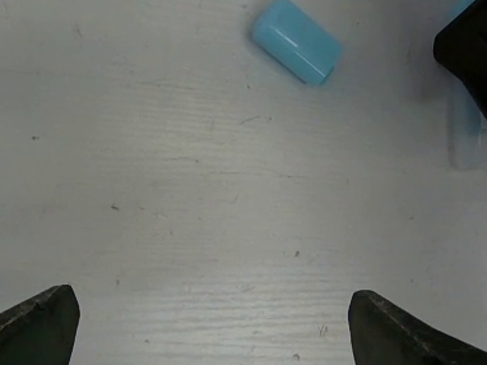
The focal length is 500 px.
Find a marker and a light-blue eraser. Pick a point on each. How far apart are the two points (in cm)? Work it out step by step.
Marker: pixel (464, 130), depth ≈ 26.4 cm
Light-blue eraser: pixel (295, 40), depth ≈ 23.0 cm
Difference across the image ≈ 10.0 cm
Depth difference = 26.4 - 23.0 = 3.4 cm
Total distance = sqrt(difference across the image^2 + depth difference^2) = sqrt(10.0^2 + 3.4^2) = 10.6 cm
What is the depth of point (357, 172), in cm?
26.2
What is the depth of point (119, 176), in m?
0.237
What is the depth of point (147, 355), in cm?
25.0
